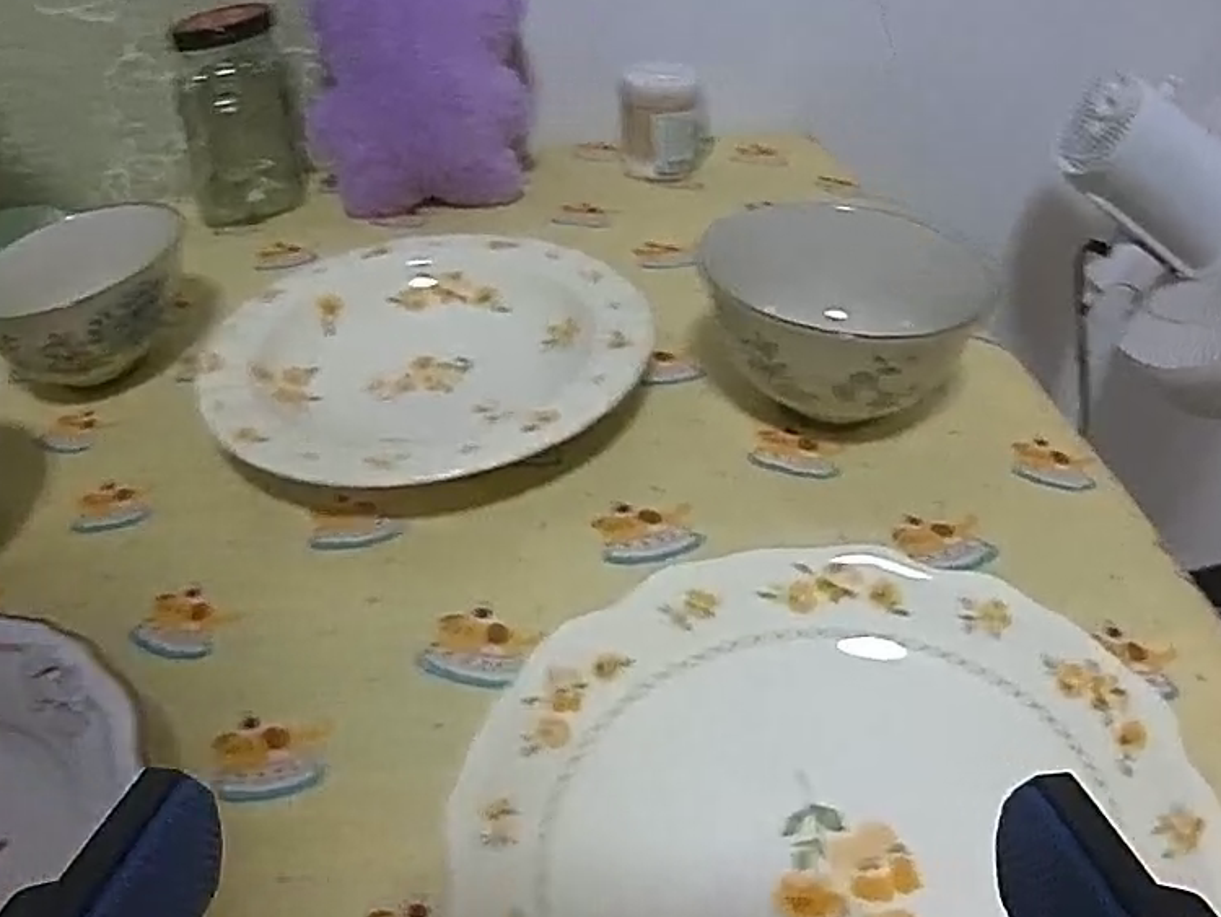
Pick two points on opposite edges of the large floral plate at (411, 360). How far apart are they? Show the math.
True span ≈ 20.0 cm
Edges: (200, 392), (649, 328)
Apparent span = √((649 − 200)² + (392 − 328)²) = 454 px
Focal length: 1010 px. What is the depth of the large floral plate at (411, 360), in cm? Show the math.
Depth = focal length × true span ÷ apparent span = 1010 × 20.0 ÷ 454 = 44.5 cm
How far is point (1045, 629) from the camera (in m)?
0.296
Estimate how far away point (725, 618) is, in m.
0.315
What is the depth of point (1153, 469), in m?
1.087
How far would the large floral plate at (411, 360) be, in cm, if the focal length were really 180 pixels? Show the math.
Depth = focal length × true span ÷ apparent span = 180 × 20.0 ÷ 454 = 7.9 cm
